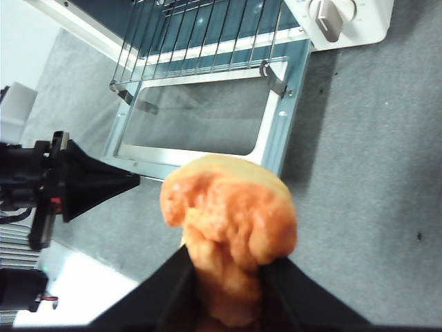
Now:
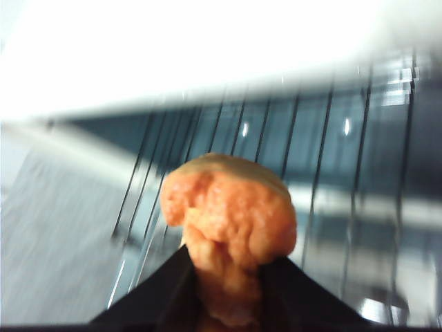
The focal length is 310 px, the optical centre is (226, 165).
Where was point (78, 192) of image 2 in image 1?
[81, 95]
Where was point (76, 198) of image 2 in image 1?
[80, 100]
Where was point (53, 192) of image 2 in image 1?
[61, 100]
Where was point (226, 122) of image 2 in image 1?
[188, 21]
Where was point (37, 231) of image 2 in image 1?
[49, 129]
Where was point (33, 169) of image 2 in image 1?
[42, 88]
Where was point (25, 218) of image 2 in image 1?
[38, 123]
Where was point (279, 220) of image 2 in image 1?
moved
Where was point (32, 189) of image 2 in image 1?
[43, 102]
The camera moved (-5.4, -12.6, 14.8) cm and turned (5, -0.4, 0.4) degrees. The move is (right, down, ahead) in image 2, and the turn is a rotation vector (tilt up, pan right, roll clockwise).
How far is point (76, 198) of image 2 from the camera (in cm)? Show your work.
Same point in image 1: (80, 100)
Lens distortion: small
Corrected for the turn = (80, 100) rotated by (-5, 0.4, -0.4) degrees = (84, 129)
Shift in y = 129 - 198 = -69 px
Pixels from centre = 129 - 165 = -36 px
Depth = (focal length × move down - pixels from centre × move ahead) / shift = (310 × (-12.6) - (-36) × 14.8) / (-69) = (-3906 - (-532.8)) / (-69) = -3373.2 / (-69) = 48.9 cm
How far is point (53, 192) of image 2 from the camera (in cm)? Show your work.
Same point in image 1: (61, 100)
Lens distortion: small
Corrected for the turn = (61, 100) rotated by (-5, 0.4, -0.4) degrees = (66, 129)
Shift in y = 129 - 192 = -63 px
Pixels from centre = 129 - 165 = -36 px
Depth = (focal length × move down - pixels from centre × move ahead) / shift = (310 × (-12.6) - (-36) × 14.8) / (-63) = (-3906 - (-532.8)) / (-63) = -3373.2 / (-63) = 53.5 cm
